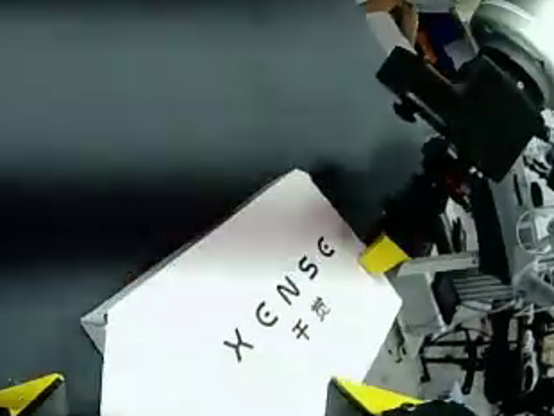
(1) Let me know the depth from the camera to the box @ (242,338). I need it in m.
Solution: Maybe 0.217 meters.
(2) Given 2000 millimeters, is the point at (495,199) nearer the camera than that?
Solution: Yes.
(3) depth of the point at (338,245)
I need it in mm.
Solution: I'd say 307 millimeters.
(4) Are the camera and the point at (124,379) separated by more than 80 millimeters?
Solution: Yes.
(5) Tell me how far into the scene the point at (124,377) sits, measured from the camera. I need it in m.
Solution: 0.163 meters or so.
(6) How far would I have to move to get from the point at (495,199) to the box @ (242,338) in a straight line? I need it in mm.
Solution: Looks like 1334 millimeters.
